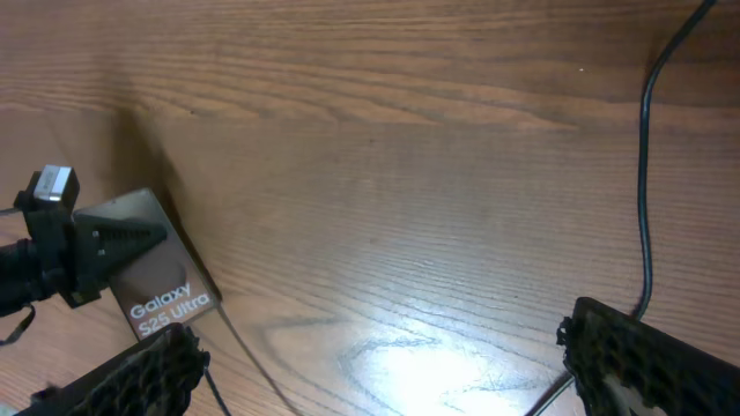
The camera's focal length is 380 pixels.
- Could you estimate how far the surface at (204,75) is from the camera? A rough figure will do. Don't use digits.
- forty-one centimetres
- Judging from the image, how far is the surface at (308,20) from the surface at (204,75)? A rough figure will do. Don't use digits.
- fourteen centimetres
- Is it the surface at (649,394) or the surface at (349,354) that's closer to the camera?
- the surface at (649,394)
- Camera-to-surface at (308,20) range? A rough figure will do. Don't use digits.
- thirty-six centimetres
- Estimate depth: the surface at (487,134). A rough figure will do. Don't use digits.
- twenty-nine centimetres
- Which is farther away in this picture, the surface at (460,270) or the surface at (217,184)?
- the surface at (217,184)
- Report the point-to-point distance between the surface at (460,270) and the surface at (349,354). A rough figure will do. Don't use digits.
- thirteen centimetres
